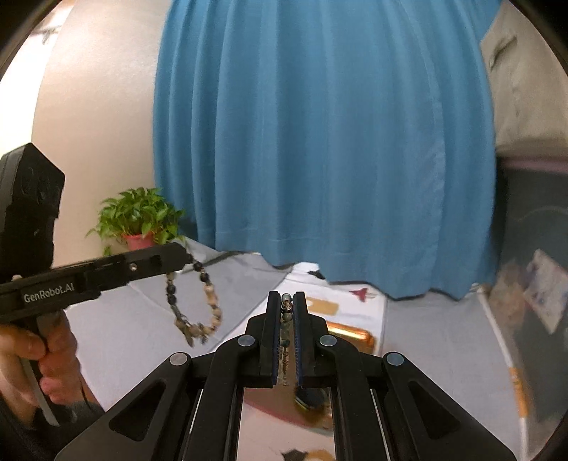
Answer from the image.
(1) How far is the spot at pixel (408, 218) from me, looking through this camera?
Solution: 45.9 cm
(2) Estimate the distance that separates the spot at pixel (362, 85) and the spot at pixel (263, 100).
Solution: 31.5 cm
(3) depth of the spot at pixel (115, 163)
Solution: 66.4 cm
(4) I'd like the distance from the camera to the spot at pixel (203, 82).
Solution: 61.2 cm
